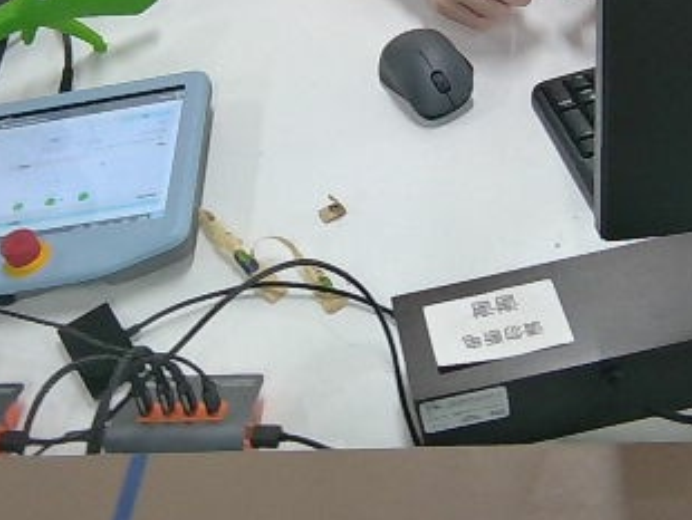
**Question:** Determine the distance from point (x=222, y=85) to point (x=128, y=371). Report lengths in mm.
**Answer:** 381 mm

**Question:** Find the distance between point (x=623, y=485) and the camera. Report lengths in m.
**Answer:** 0.490 m

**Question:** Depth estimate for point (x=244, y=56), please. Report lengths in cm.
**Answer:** 95.9 cm

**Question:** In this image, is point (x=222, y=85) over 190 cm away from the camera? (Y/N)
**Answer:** N

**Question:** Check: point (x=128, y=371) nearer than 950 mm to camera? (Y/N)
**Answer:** Y

